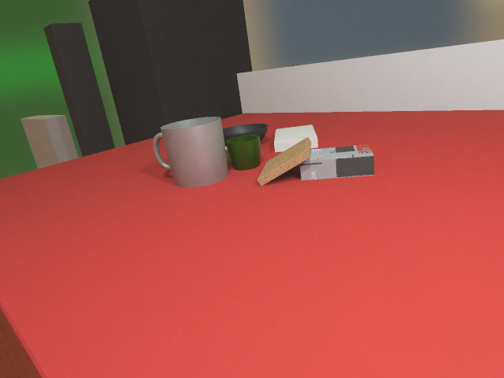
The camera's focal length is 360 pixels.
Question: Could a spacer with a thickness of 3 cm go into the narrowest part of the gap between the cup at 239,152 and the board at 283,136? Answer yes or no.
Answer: Yes

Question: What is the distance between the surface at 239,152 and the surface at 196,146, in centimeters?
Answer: 8 cm

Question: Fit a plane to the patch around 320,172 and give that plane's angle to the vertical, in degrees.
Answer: 0 deg

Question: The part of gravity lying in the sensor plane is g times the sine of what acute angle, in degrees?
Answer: 71 deg

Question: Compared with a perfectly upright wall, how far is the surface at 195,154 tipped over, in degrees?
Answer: 2 deg

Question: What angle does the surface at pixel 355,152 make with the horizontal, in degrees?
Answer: 0 deg

